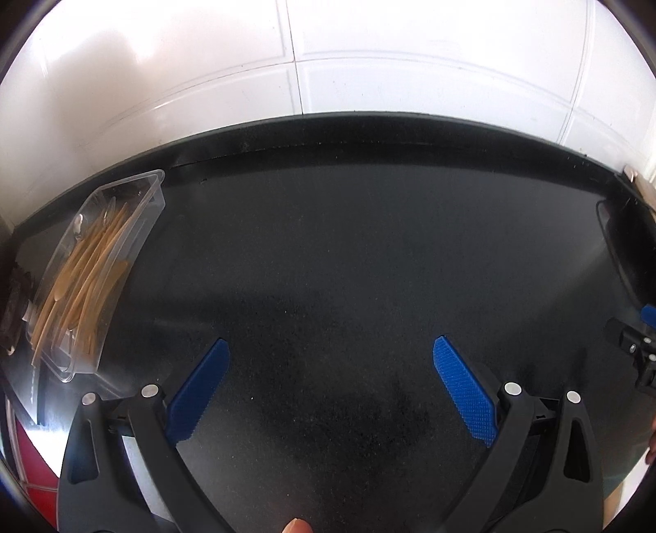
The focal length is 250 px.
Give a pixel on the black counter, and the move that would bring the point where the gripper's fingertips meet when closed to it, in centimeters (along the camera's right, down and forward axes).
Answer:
(349, 246), offset (1.9, -5.5, 8.4)

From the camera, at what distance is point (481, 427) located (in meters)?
0.061

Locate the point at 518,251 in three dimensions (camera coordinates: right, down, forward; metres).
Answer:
(0.190, -0.019, 0.198)

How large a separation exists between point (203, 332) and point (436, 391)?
185 mm

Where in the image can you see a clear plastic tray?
(154, 193)

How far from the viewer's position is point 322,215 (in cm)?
23.7

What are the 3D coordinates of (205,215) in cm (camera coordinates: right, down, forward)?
(-13.7, -6.1, 25.8)

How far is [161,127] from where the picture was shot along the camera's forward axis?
297mm

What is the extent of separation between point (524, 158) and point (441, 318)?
36.1 cm

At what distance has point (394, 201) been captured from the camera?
23.6 centimetres

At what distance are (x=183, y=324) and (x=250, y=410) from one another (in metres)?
0.097

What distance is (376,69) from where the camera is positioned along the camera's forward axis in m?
0.251

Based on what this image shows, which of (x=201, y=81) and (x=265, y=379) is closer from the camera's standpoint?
(x=265, y=379)

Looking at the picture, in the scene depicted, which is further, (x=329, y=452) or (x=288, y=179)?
(x=288, y=179)

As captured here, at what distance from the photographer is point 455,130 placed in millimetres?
290

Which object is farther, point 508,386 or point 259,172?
point 259,172

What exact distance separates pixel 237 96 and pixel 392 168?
0.781 feet

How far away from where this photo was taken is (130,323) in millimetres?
196

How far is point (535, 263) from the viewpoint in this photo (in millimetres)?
191
